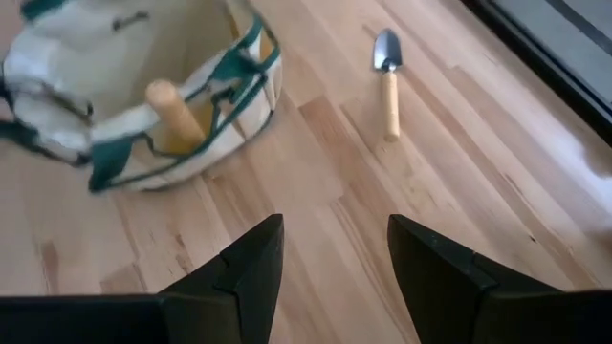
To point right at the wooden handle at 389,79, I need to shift 81 millimeters right and 29 millimeters up.
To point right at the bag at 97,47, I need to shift 200 millimeters left and 64 millimeters up.
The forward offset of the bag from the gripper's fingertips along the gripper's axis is 194 millimeters.
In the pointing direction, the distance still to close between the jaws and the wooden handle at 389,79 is 284 millimeters.
